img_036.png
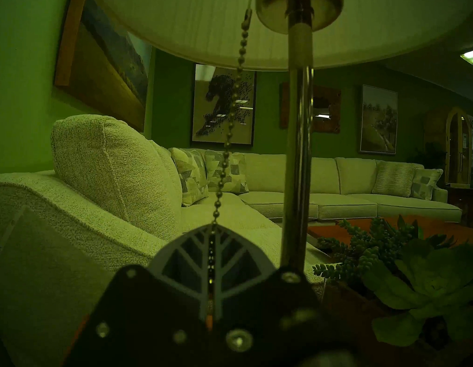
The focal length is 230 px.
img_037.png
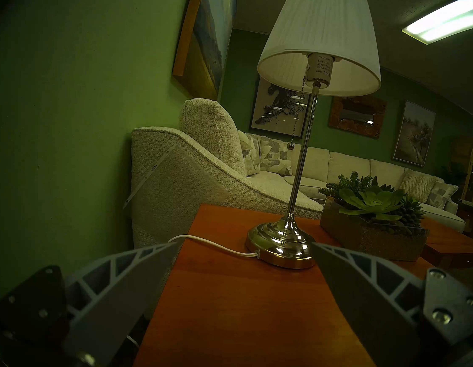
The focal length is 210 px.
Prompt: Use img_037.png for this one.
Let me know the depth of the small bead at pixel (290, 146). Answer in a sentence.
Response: The camera sees the small bead at pixel (290, 146) at a depth of 2.6 m.

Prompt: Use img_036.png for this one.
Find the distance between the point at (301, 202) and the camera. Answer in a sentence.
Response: In camera coordinates, the point at (301, 202) has a depth of 0.1 m.

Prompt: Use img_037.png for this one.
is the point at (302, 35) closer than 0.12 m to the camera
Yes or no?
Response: no

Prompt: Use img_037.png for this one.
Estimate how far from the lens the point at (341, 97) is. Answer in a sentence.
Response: The point at (341, 97) lies at roughly 2.8 m from the camera.

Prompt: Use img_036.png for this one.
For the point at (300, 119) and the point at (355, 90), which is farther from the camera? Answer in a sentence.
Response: Between the point at (300, 119) and the point at (355, 90), the one lying at greater depth is the point at (355, 90).

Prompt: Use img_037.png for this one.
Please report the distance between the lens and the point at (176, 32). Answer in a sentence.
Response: The camera sees the point at (176, 32) at a depth of 0.8 m.

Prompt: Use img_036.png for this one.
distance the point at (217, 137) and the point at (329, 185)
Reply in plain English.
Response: Straight-line distance, the point at (217, 137) to the point at (329, 185): 1.5 m.

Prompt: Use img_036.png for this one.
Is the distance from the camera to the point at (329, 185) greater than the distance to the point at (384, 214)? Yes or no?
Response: yes

